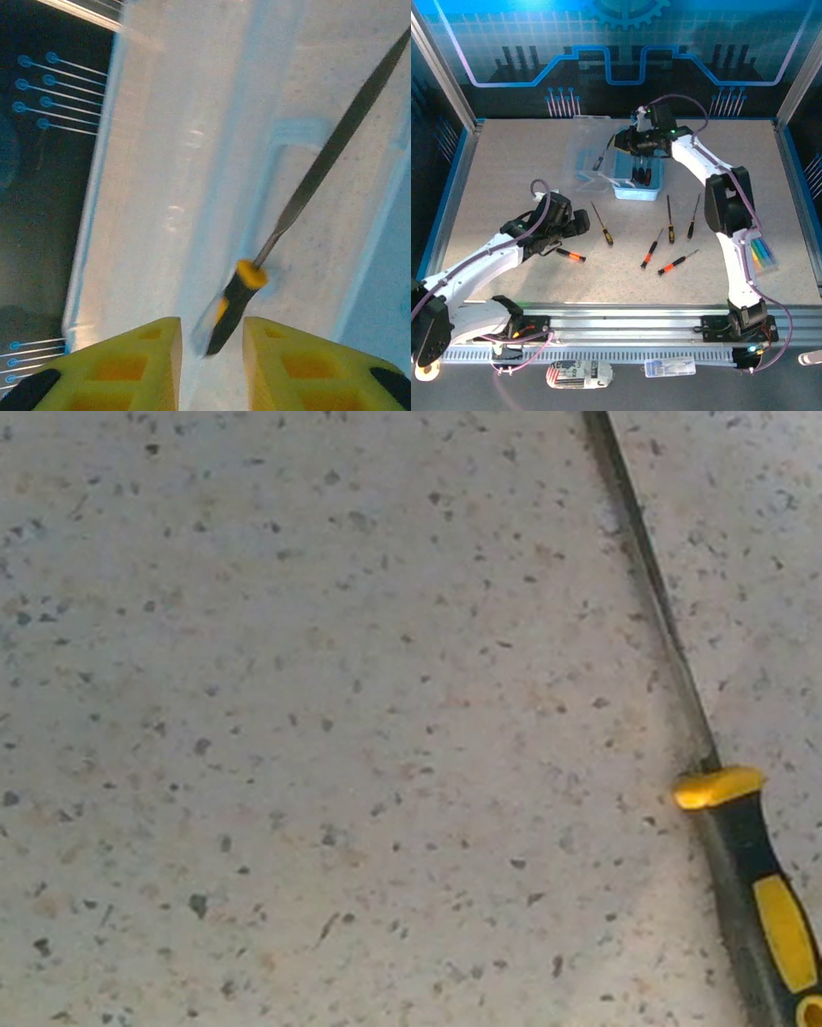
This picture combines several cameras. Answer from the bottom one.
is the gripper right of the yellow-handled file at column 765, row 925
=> no
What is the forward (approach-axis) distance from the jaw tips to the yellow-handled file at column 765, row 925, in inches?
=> 3.2 in or so.
